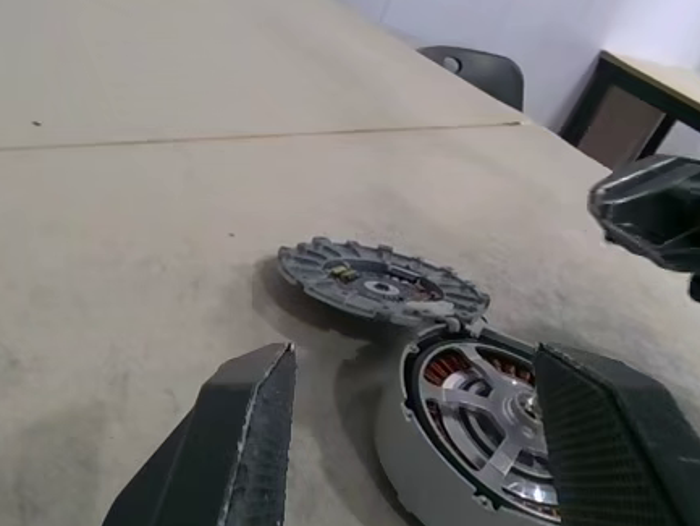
distance camera to the silver spoked rotor at x=498, y=416: 197 mm
depth of the spot at pixel x=383, y=238: 328 mm
camera depth of the spot at pixel x=505, y=369: 225 mm
foreground pick, the spot at pixel x=157, y=154 vs the spot at pixel x=307, y=374: The spot at pixel x=307, y=374
straight-line distance the spot at pixel x=333, y=220 to the silver spoked rotor at x=498, y=416: 153 mm
Euclidean distance the spot at pixel x=210, y=191 to the spot at pixel x=505, y=369: 158 mm
the spot at pixel x=333, y=220 depth: 322 mm
